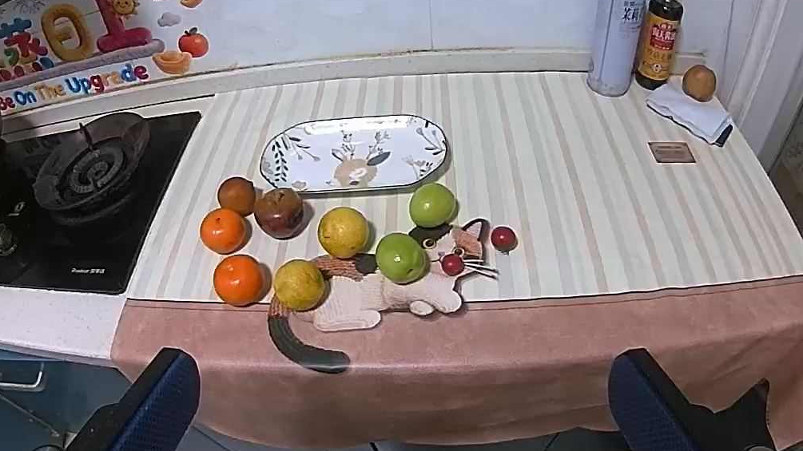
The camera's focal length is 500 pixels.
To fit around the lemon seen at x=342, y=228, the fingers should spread 6.2 centimetres.
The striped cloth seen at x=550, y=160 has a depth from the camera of 71.3 centimetres.
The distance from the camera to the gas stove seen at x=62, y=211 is 70.6 centimetres.
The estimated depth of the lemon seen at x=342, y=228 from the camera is 59.2 centimetres.
